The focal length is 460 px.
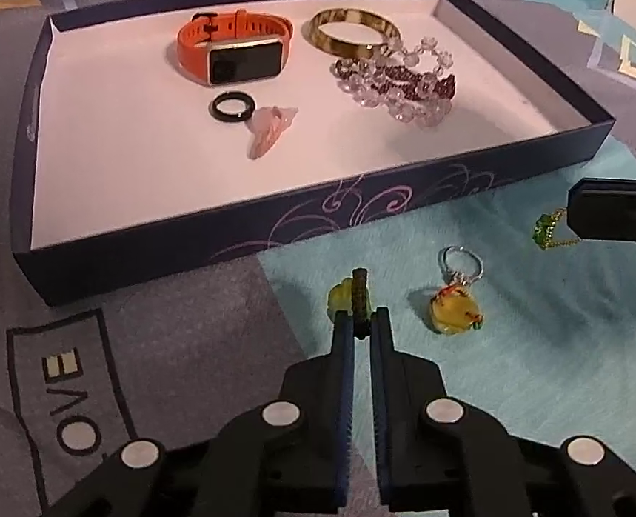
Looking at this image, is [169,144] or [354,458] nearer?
[354,458]

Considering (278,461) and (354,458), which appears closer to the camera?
(278,461)

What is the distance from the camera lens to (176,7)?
0.814 feet

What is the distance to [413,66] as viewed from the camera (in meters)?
0.27

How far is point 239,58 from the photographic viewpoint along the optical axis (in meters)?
0.22

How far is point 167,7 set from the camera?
0.807 feet

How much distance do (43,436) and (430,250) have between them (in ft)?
0.54

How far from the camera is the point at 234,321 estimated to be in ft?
0.52

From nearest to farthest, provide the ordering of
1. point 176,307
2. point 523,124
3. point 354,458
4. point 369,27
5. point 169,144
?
point 354,458
point 176,307
point 169,144
point 523,124
point 369,27

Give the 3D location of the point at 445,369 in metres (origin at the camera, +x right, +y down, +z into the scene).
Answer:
(0.045, 0.041, 0.156)

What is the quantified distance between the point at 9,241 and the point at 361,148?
16.9 centimetres

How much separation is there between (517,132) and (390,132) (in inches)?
3.28

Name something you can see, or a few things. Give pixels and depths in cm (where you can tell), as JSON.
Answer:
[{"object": "yellow duck keyring", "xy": [455, 308]}, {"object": "green charm", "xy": [550, 230], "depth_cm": 15.9}, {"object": "blue blanket", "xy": [539, 360], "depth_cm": 16.0}, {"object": "shallow dark blue box", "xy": [235, 241], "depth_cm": 16.3}, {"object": "orange watch", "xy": [235, 52], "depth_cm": 21.9}, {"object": "small yellow-green charm", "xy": [344, 297], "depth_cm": 13.5}]

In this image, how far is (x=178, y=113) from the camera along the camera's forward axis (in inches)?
8.47

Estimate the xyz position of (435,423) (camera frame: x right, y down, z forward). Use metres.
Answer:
(0.021, 0.031, 0.078)

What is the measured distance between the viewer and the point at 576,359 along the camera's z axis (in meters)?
0.16

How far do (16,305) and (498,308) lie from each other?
7.44 inches

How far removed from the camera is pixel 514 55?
27.2 cm
